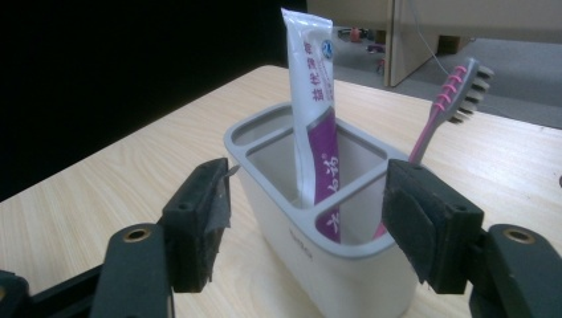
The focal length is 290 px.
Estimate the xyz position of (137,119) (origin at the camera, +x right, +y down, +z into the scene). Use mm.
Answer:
(-394, -107, 789)

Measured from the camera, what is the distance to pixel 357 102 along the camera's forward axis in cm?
44.4

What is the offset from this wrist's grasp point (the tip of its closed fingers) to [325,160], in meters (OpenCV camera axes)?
(0.021, -0.005, 0.081)

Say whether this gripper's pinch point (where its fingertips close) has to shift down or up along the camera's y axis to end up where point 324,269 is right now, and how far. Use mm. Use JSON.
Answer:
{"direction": "down", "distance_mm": 51}

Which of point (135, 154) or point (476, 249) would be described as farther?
point (135, 154)

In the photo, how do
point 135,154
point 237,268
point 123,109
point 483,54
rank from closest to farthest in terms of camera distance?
point 237,268, point 135,154, point 123,109, point 483,54

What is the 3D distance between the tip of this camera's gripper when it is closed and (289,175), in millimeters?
120

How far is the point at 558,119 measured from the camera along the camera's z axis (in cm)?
129.7

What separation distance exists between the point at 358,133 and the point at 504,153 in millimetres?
225

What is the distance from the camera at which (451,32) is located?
55.43 inches

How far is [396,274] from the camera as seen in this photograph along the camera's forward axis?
0.492 ft

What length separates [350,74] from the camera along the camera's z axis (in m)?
2.022

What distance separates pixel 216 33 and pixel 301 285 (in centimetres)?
95.4

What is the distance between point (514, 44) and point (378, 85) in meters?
1.035

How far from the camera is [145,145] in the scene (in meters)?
0.454

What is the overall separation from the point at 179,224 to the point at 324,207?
9.5cm

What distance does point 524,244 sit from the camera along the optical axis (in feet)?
0.201

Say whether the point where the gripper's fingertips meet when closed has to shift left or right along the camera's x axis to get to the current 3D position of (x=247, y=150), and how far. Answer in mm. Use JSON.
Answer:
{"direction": "left", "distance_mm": 32}

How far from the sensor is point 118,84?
72.3cm

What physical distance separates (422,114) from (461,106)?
279mm

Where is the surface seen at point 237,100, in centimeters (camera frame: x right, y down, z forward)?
(-7.7, -10.7, 52.3)

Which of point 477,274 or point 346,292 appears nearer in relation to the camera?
point 477,274

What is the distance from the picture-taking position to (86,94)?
66.4cm

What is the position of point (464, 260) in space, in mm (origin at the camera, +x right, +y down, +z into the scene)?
(45, 25, 70)

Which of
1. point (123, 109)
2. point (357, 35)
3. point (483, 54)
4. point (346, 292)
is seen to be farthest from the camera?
point (357, 35)

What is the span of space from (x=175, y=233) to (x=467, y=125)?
15.43 inches

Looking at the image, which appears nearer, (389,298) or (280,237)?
(389,298)
